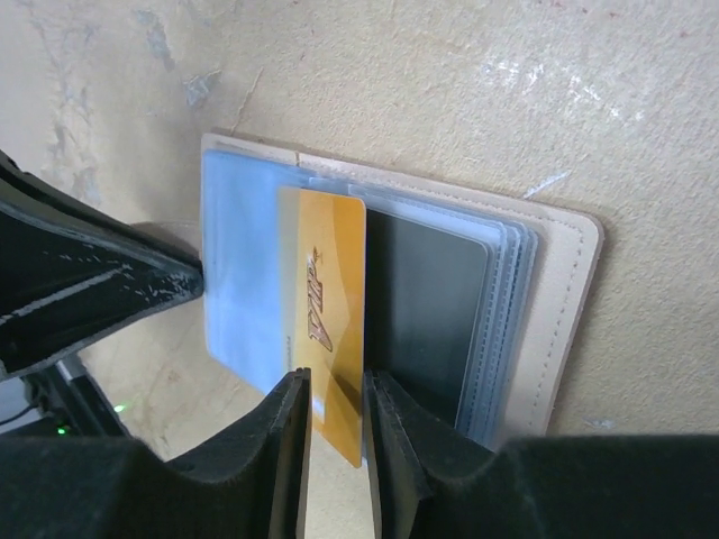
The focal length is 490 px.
Please compute the straight-line distance between pixel x=271, y=353 and the black card @ x=422, y=303. (Unit: centimeters) A rough figure will do. Answer: 8
Need depth of the black card @ x=422, y=303 from the camera. (Unit: centimeters) A rough figure will do. Answer: 14
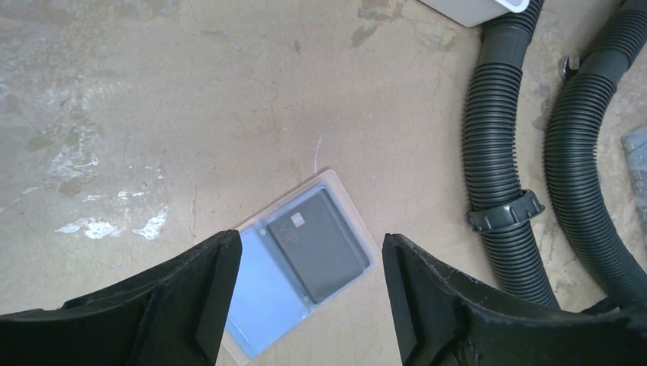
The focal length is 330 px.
Please compute the straight-line distance between the light blue card @ x=262, y=306 and the black card @ x=317, y=244. (Unit: centimeters) A rough figure will do. Answer: 7
Need depth of the light blue card @ x=262, y=306 from the camera. (Unit: centimeters) A rough figure will do. Answer: 29
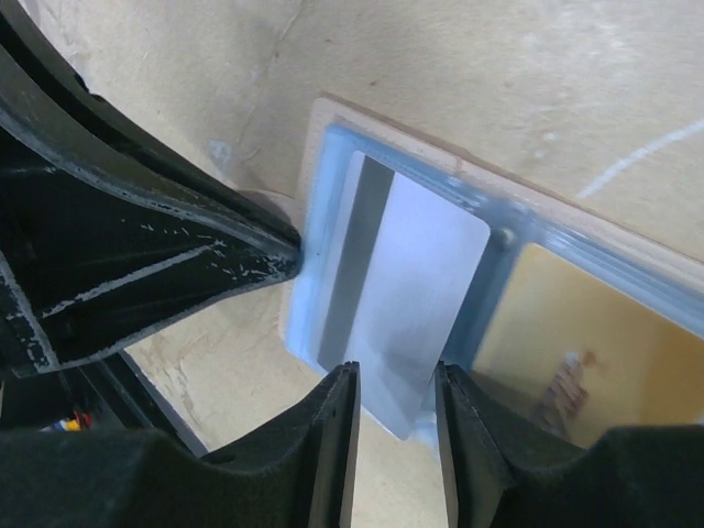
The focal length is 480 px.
Please compute the straight-line distance between pixel x=221, y=397 and pixel x=43, y=234. (Unit: centimeters) A rough figure will do. Answer: 17
Need depth of the light blue card @ x=404, y=285 from the camera. (Unit: centimeters) A rough figure will do. Answer: 16
